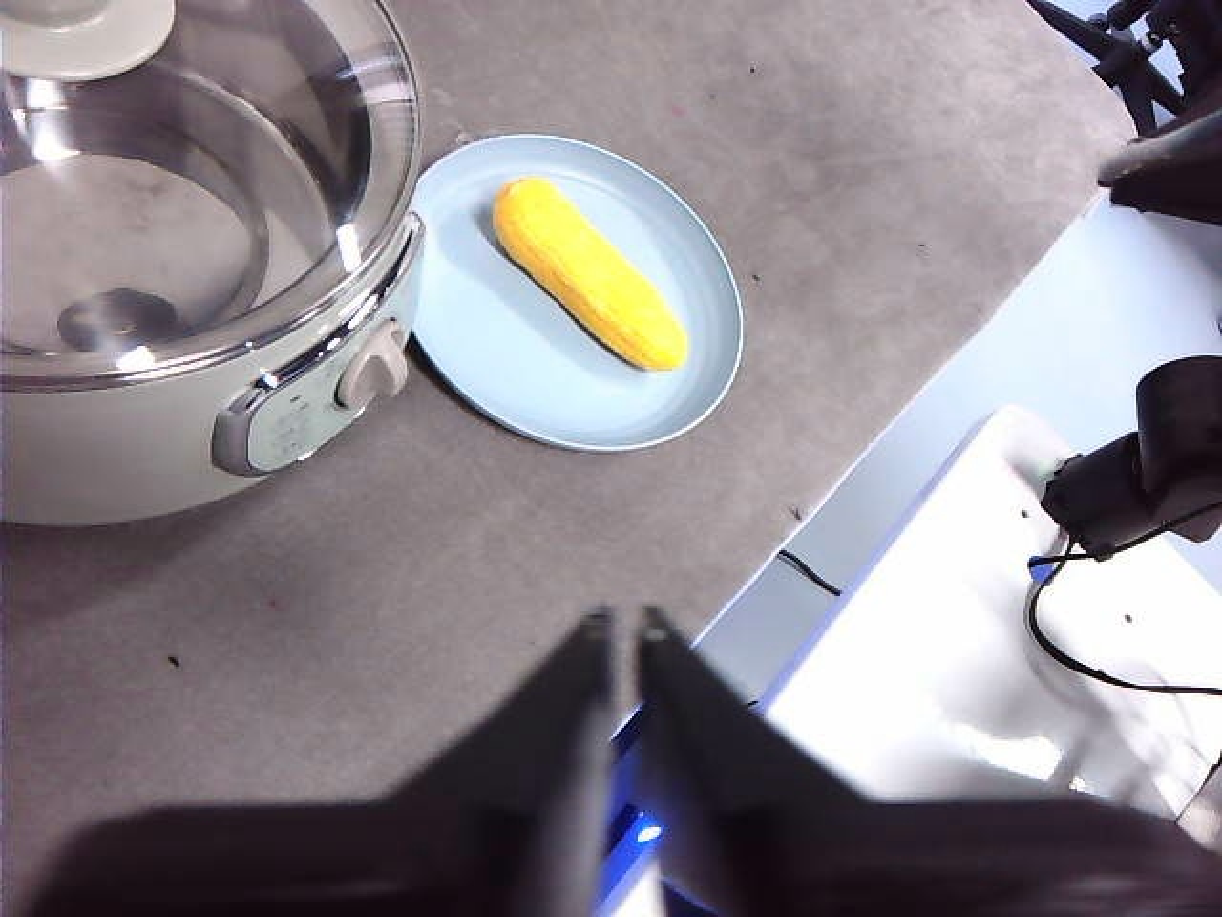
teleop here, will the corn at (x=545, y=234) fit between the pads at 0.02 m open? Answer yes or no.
No.
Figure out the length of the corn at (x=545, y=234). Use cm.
13.6
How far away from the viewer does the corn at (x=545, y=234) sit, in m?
0.470
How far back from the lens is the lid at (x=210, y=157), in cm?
40.0
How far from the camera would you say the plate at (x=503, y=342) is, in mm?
463
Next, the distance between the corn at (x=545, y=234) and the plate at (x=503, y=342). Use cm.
6.4
